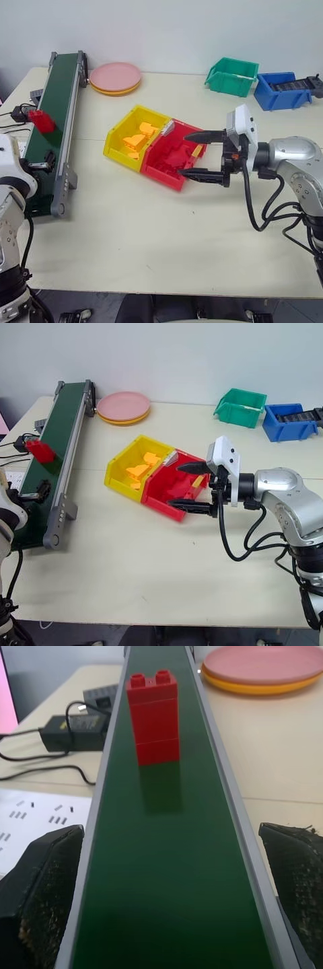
<question>Estimate how far from the lens the spot at x=33, y=901 is.
A: 0.146 meters
B: 0.059 meters
C: 0.037 meters
D: 0.093 meters</question>
<answer>B</answer>
<question>For my depth test, please say which of the block located at x=153, y=721 and the spot at x=177, y=892 is the farther object.
A: the spot at x=177, y=892
B: the block located at x=153, y=721</question>
<answer>B</answer>
<question>Roughly how far is the block located at x=153, y=721 from the spot at x=171, y=733 in the actual scene?
A: 0.024 meters
B: 0.014 meters</question>
<answer>B</answer>
<question>Quick one: depth of the spot at x=176, y=896?
A: 0.119 meters
B: 0.175 meters
C: 0.080 meters</question>
<answer>A</answer>
